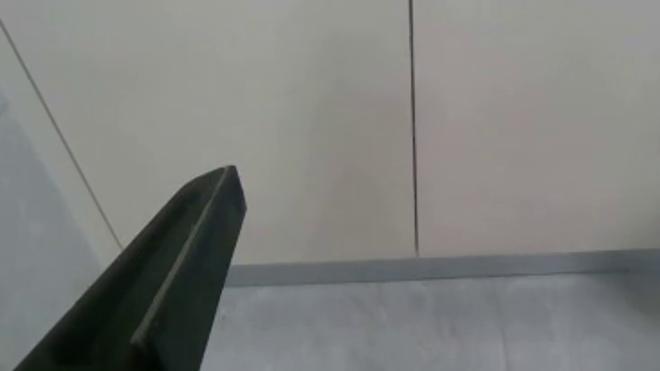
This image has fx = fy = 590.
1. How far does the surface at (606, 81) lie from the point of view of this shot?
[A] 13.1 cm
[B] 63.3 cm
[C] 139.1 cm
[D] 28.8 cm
B
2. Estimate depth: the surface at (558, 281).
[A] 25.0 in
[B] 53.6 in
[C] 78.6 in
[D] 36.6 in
D
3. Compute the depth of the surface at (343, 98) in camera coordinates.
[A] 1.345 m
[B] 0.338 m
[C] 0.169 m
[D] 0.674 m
D
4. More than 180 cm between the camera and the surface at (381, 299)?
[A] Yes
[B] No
B
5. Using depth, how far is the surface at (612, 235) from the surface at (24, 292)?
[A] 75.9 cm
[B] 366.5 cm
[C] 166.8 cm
A
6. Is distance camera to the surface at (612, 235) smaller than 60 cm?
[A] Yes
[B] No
B
